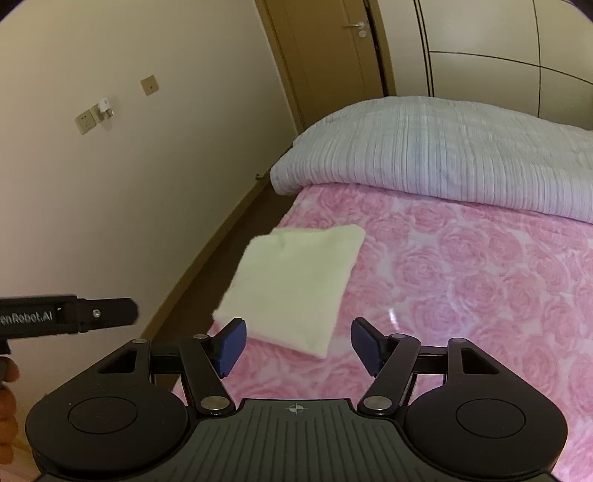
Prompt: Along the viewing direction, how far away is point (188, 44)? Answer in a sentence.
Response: Point (188, 44) sits about 1143 millimeters away.

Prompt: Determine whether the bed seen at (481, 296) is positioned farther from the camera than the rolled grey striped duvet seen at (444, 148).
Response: No.

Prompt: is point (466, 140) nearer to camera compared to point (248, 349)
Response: No.

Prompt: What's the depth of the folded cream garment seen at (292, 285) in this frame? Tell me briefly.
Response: Around 557 millimeters.

